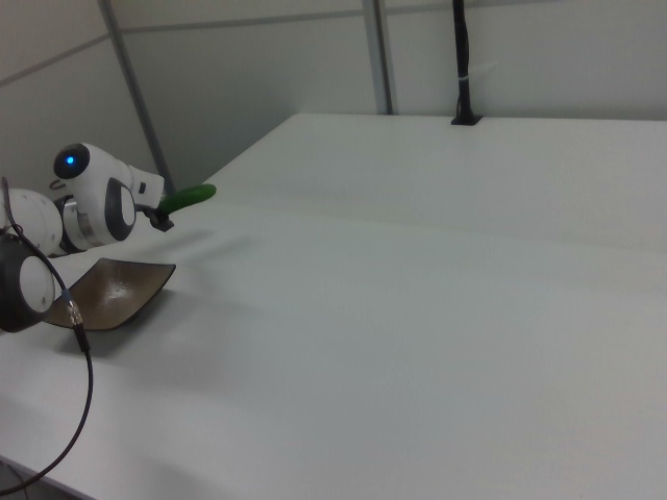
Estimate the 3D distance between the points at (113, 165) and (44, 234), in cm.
29.5
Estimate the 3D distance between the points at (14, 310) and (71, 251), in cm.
43.6
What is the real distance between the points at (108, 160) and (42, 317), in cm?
44.6
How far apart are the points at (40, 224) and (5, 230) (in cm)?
6.6
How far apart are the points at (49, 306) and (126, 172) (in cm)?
48.2
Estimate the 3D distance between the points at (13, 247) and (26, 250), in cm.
1.5
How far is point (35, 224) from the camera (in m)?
0.860
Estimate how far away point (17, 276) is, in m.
0.725
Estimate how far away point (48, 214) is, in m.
0.884
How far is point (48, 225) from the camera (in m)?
0.883
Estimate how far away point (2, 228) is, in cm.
80.2
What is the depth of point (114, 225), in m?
1.107
